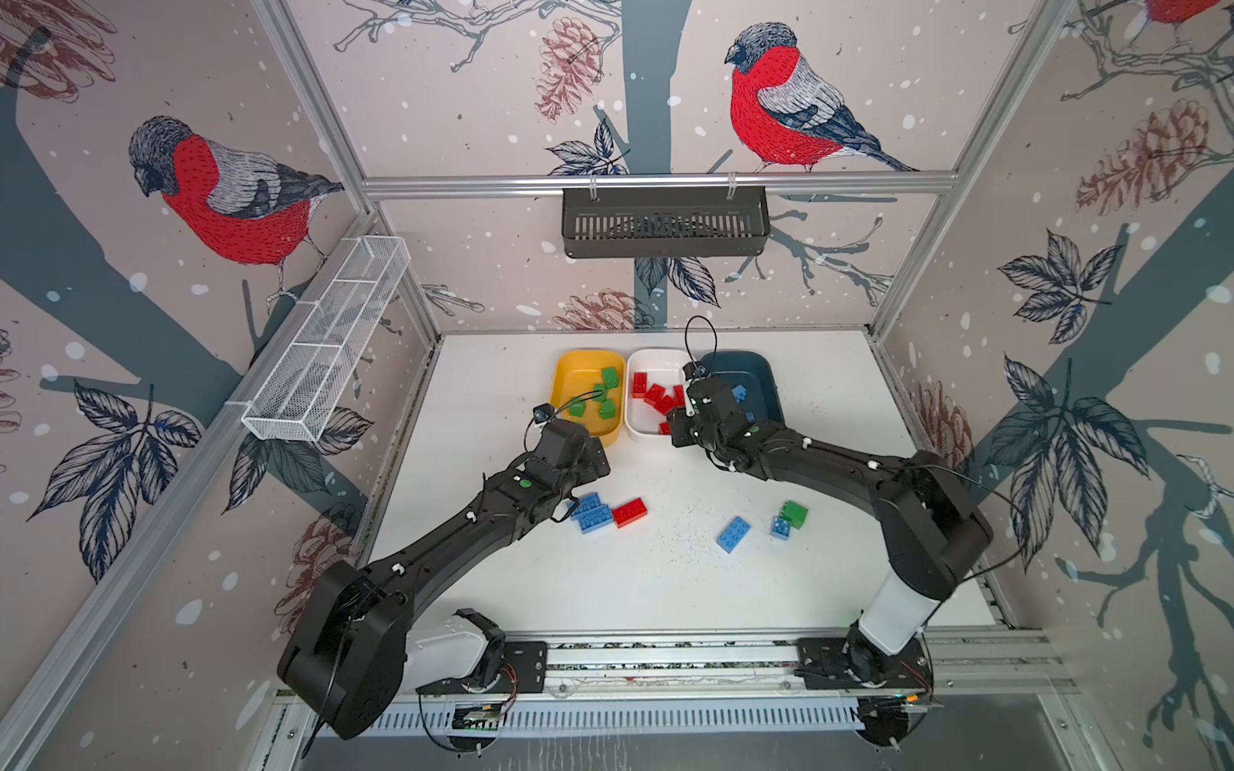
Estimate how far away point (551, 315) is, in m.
1.244
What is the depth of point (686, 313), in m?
1.239
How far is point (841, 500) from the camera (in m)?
0.564
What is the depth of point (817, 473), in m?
0.567
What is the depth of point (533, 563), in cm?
86.1
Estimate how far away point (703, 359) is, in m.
1.096
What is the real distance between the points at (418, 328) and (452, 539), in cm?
85.6
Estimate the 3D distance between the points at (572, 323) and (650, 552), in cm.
63.8
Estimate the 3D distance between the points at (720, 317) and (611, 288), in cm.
30.4
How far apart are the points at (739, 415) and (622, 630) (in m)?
0.426
